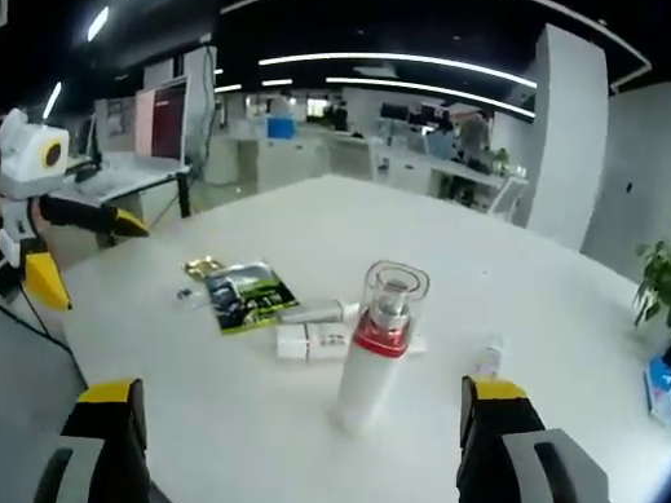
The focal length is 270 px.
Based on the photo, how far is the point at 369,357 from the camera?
172 mm

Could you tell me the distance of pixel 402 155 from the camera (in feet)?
8.375

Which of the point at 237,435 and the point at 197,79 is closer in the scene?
the point at 237,435

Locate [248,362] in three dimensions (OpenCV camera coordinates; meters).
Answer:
(-0.097, 0.128, 0.285)

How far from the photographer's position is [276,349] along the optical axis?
0.310 m

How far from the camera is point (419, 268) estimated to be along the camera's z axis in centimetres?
53.1

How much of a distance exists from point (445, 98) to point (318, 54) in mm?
2398

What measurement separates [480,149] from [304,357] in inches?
164.34

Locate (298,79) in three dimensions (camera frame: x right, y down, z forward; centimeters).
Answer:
(-62.1, -332.8, 452.6)

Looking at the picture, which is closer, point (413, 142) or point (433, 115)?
point (413, 142)

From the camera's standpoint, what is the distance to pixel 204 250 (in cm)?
51.0

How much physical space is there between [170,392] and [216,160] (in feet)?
12.403

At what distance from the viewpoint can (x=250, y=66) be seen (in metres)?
4.232

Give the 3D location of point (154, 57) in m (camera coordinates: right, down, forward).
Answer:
(-0.416, -0.485, 0.433)

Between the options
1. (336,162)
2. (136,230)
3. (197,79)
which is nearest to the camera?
(136,230)

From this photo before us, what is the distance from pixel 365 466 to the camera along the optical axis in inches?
7.46

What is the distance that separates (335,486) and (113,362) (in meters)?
0.286

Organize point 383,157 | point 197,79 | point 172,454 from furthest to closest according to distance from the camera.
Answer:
point 197,79 > point 383,157 > point 172,454

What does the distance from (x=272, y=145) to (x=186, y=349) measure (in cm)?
290.6

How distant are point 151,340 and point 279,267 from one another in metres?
0.257

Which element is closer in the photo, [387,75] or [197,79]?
[197,79]

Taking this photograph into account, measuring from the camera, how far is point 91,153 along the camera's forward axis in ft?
3.013

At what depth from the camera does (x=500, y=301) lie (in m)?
0.450
